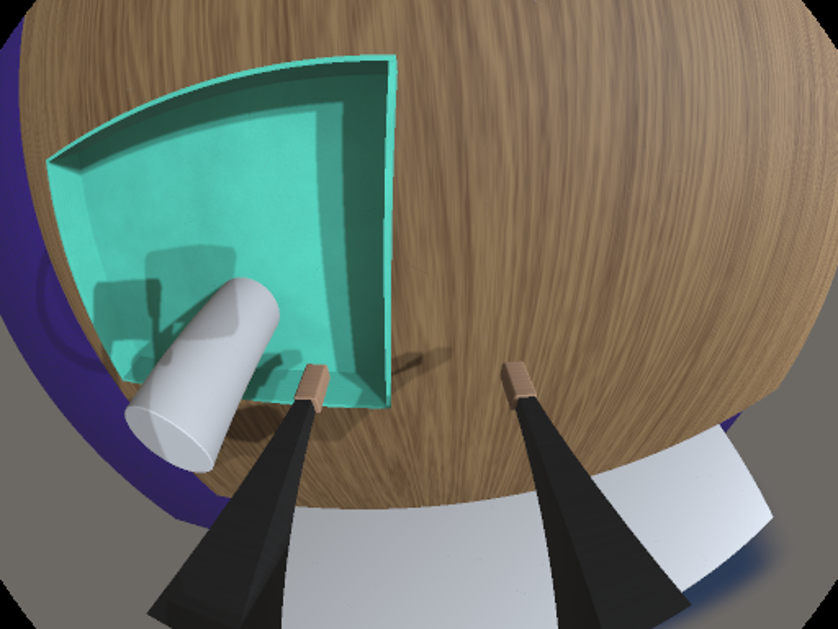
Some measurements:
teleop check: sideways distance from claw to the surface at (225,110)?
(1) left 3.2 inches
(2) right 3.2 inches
(1) left 3.2 inches
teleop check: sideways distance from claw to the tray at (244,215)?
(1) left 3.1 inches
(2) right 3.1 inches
(1) left 3.1 inches
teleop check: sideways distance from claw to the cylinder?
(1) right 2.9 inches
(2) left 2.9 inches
(2) left 2.9 inches
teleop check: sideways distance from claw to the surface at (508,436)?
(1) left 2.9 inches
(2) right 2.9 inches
(2) right 2.9 inches
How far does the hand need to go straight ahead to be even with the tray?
1.1 inches
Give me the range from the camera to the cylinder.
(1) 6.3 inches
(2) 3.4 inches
(2) 3.4 inches
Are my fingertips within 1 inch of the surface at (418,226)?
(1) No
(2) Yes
(1) No
